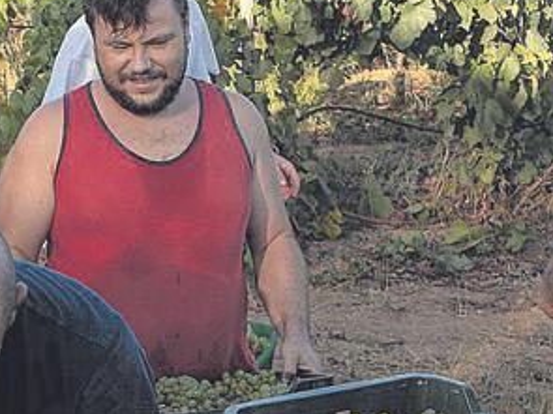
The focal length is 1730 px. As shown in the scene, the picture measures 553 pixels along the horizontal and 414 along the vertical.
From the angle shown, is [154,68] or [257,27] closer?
[154,68]

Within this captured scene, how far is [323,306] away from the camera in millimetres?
8420

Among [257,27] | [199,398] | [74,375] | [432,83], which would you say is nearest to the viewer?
[74,375]

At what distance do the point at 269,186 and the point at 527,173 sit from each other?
5546 millimetres

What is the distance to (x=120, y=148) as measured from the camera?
3.81m

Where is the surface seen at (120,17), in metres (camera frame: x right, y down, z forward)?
(-0.34, -0.41, 3.75)

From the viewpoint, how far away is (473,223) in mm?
9526

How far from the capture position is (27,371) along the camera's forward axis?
8.69 feet

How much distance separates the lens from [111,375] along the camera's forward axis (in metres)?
2.67

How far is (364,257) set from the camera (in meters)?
9.06

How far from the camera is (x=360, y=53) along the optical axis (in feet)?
29.7

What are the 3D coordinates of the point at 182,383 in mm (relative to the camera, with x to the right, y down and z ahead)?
(-199, 372, 3656)

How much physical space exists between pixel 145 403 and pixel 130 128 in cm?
124

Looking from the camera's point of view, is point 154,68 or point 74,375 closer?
point 74,375

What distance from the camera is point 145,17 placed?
3.74m

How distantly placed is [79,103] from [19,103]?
202 inches

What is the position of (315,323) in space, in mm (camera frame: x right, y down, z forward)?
(178, 542, 8141)

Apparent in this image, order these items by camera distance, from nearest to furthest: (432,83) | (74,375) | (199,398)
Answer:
(74,375) < (199,398) < (432,83)

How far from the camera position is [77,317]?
105 inches

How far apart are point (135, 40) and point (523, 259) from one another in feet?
18.7

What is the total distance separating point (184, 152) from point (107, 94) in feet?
0.71

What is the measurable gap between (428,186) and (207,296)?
595 centimetres

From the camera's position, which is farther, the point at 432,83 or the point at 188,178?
the point at 432,83
